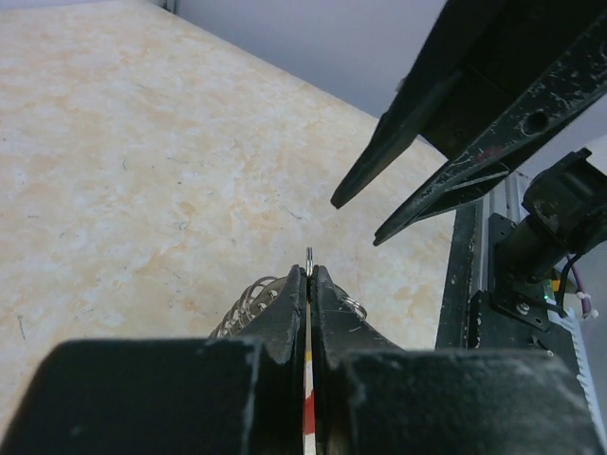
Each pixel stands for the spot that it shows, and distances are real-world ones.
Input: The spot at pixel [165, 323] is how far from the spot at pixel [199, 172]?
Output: Estimated: 19.0 cm.
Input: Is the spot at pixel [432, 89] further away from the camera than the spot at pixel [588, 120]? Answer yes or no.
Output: no
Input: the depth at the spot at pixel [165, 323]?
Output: I'd say 27.9 cm.
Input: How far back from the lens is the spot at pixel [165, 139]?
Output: About 43.5 cm from the camera.
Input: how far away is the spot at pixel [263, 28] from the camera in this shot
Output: Looks like 74.1 cm.
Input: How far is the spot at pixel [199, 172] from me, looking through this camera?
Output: About 41.4 cm from the camera.
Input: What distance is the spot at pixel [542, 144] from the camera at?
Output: I'd estimate 16.5 cm.
